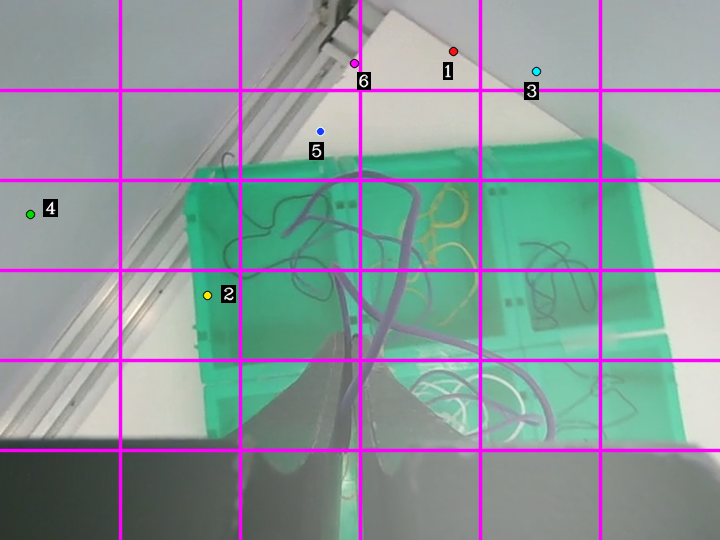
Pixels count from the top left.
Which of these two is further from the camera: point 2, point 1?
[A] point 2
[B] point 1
[B]
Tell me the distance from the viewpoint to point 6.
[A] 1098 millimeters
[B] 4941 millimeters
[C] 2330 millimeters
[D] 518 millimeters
[D]
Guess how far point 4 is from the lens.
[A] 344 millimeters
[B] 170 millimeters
[A]
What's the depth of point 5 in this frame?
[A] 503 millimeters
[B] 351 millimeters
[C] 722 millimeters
[A]
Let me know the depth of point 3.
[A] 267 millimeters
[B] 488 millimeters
[B]
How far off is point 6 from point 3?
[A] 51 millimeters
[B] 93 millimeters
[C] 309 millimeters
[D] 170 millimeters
[D]
